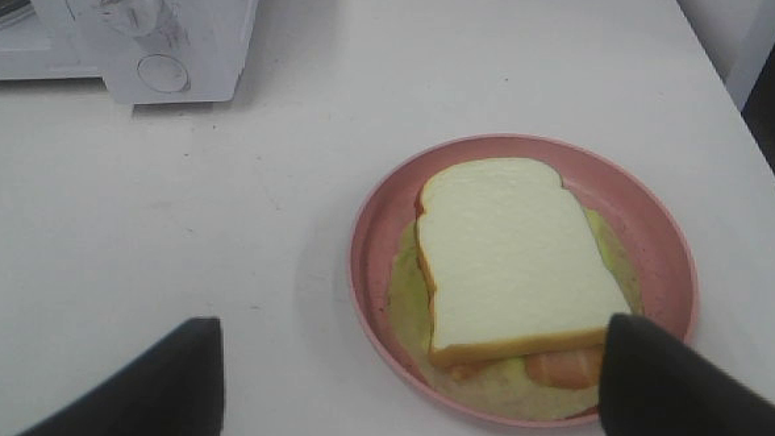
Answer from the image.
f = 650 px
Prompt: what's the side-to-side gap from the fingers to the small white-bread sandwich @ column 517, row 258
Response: Roughly 6.5 centimetres to the right.

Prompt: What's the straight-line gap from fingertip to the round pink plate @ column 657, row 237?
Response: Looks like 34.4 centimetres.

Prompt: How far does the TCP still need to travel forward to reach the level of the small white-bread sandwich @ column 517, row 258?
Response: It's 23.3 centimetres.

